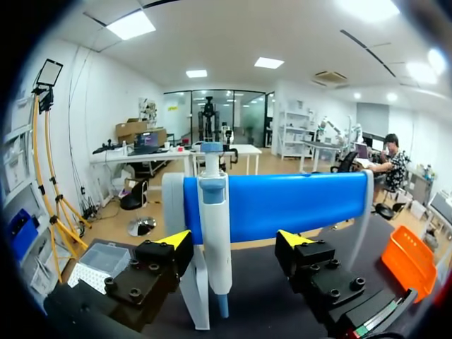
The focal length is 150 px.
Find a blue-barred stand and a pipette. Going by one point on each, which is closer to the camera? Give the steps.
Blue-barred stand: at (296, 203), depth ≈ 15.2 cm
Pipette: at (213, 226), depth ≈ 11.0 cm
Depths: 11.0 < 15.2
Answer: pipette
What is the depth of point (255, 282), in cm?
27.6
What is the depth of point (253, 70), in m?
3.399
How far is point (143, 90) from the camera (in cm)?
309.5
